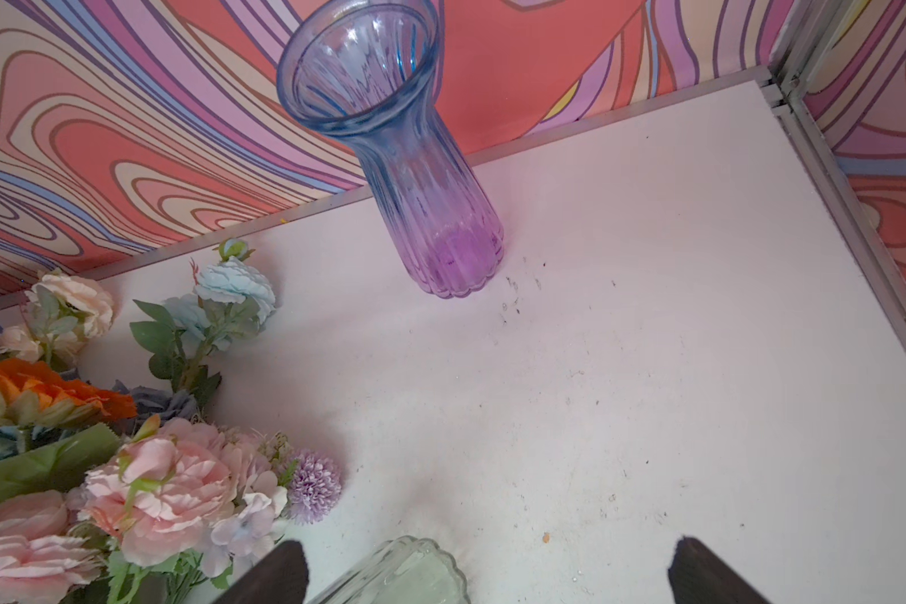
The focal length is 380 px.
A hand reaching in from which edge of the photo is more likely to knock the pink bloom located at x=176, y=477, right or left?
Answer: Left.
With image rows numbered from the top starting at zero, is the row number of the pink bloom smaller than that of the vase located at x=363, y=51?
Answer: No.
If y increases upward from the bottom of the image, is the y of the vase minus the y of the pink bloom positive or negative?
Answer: Positive.
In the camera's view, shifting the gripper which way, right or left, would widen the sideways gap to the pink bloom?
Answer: Right.
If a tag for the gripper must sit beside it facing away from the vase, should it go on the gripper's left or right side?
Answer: Right.
